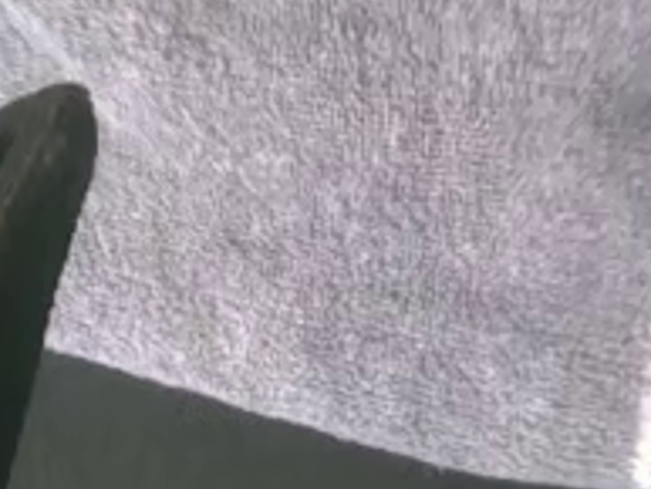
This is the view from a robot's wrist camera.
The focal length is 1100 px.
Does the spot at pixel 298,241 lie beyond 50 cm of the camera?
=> Nope
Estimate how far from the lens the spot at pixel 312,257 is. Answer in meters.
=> It's 0.232 m away.
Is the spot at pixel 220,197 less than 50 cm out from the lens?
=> Yep
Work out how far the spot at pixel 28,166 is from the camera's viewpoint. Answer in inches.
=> Around 4.3 in.
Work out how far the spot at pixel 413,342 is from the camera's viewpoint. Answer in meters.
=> 0.229 m from the camera.
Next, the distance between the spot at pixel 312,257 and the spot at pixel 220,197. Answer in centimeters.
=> About 2.4 cm.
